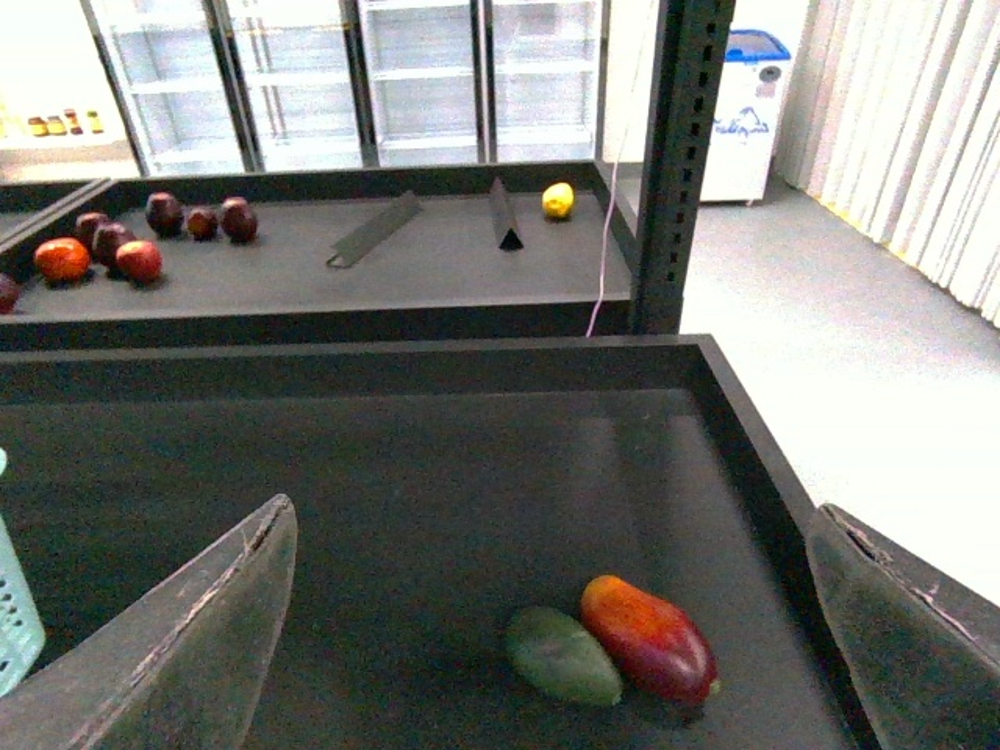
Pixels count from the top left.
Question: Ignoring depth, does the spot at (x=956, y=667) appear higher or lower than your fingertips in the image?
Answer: lower

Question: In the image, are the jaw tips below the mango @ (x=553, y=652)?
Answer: no

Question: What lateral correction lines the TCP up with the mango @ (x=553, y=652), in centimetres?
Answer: right 3.2 centimetres

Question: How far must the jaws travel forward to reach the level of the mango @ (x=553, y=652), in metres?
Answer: 0.231 metres

